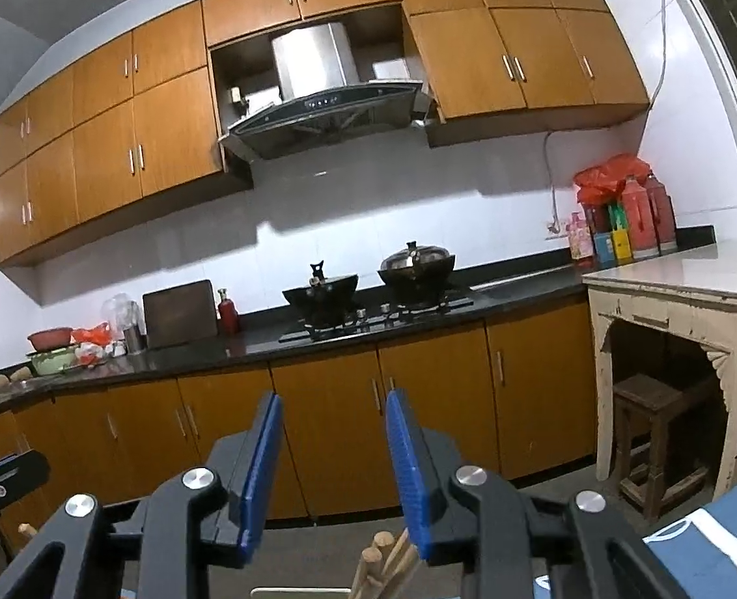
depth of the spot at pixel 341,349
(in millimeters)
About 1336 millimeters.
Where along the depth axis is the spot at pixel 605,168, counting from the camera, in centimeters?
About 167.9 centimeters.
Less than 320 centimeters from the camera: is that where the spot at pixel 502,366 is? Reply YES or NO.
YES.
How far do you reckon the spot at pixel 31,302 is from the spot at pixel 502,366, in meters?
About 2.653 meters.
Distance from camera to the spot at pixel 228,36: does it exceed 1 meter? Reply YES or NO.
YES.
